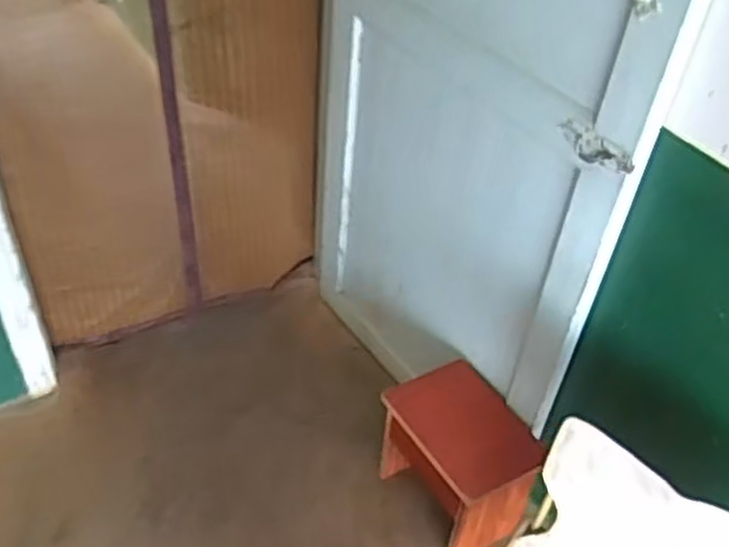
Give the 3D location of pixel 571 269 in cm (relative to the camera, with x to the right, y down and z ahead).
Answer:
(33.7, -0.4, 131.5)

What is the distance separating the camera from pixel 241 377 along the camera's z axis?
2.114 metres

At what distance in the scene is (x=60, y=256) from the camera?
1824mm

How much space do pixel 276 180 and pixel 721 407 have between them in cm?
187.1

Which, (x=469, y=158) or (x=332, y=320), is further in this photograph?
(x=332, y=320)

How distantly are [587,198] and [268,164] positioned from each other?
1693mm

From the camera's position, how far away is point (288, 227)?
2889mm

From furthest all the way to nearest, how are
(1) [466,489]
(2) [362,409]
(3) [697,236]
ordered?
(2) [362,409] > (1) [466,489] > (3) [697,236]

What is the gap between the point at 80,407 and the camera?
1896mm

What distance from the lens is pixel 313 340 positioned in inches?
84.07

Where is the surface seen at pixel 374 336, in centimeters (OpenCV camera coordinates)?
(2.3, 16.4, 199.9)

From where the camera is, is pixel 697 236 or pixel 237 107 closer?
pixel 697 236

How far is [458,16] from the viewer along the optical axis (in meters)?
1.376

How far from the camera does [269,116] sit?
104.80 inches

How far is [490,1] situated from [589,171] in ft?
1.051

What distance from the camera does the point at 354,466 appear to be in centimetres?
176.1

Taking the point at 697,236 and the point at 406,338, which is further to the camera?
the point at 406,338

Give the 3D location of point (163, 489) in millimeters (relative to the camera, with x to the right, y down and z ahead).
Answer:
(-464, 498, 1728)

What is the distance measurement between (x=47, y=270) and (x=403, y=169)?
2.858 feet

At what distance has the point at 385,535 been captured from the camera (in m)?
1.627

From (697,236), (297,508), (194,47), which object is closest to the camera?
(697,236)

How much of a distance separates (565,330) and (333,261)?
30.61 inches

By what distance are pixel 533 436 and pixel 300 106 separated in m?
1.478
